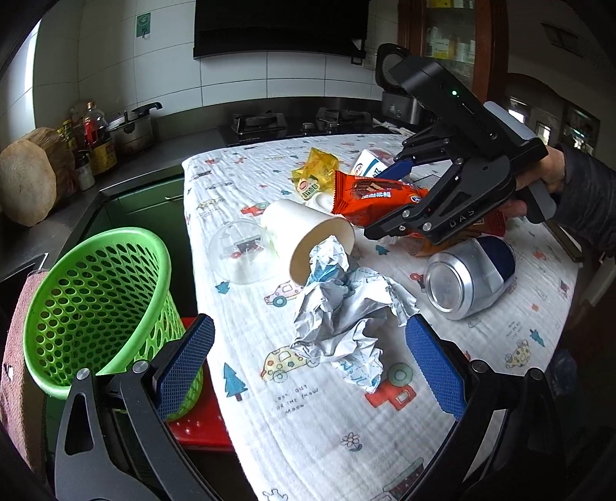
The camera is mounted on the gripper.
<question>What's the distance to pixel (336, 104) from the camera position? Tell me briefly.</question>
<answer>Pixel (336, 104) lies at roughly 117.7 centimetres from the camera.</answer>
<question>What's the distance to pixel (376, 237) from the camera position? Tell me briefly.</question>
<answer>Pixel (376, 237) lies at roughly 21.2 centimetres from the camera.</answer>
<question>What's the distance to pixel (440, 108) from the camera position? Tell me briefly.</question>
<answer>Pixel (440, 108) lies at roughly 10.5 centimetres from the camera.</answer>
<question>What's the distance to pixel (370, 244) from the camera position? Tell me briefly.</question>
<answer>Pixel (370, 244) lies at roughly 28.4 centimetres from the camera.</answer>
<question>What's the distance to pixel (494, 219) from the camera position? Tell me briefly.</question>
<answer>Pixel (494, 219) lies at roughly 23.1 centimetres from the camera.</answer>
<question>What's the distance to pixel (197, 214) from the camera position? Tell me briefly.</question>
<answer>Pixel (197, 214) lies at roughly 33.4 centimetres from the camera.</answer>
